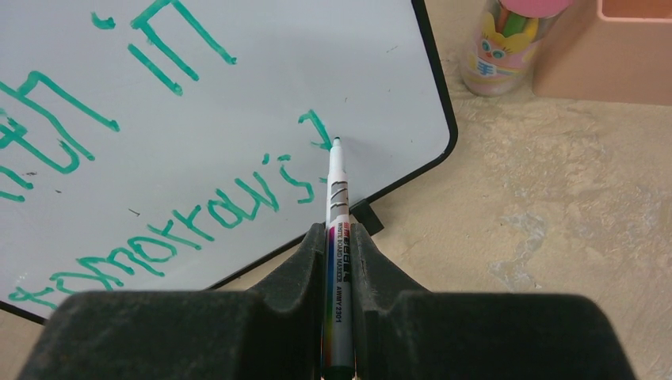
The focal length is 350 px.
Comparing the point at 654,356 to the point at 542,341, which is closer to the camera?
the point at 542,341

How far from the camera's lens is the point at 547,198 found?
0.813ft

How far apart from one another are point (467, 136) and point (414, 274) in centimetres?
11.2

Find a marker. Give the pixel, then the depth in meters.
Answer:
[338,198], 0.156 meters

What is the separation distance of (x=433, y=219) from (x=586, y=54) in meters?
0.140

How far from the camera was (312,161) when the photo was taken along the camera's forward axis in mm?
210

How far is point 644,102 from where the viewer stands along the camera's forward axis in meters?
0.247

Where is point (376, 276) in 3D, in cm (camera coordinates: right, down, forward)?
(0.9, 2.1, 8.8)

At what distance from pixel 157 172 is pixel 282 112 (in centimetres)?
7.5

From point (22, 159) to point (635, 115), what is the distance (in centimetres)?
37.8

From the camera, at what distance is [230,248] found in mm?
233

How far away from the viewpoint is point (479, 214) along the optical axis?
0.829ft

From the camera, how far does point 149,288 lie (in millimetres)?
235

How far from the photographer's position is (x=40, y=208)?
7.00 inches

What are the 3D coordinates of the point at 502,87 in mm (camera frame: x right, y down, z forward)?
(114, -78, 245)

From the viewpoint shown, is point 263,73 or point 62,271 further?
point 62,271

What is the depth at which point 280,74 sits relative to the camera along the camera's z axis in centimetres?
17.2

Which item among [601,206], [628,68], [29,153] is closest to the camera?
[29,153]
